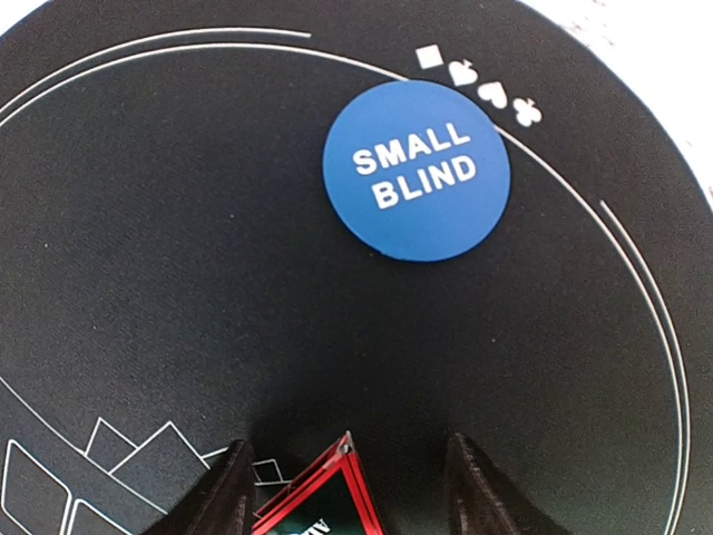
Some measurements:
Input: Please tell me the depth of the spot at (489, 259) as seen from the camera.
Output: 9.7 cm.
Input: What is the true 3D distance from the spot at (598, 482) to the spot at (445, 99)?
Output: 13.1 cm.
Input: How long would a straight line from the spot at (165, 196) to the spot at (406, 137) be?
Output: 6.7 cm.
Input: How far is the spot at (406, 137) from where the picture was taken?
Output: 9.5 cm.
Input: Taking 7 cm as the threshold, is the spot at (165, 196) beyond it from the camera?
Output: Yes.
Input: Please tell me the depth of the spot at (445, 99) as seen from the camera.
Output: 9.5 cm.
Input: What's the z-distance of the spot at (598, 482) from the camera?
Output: 9.6 cm.
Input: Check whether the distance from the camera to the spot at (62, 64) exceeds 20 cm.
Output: No.
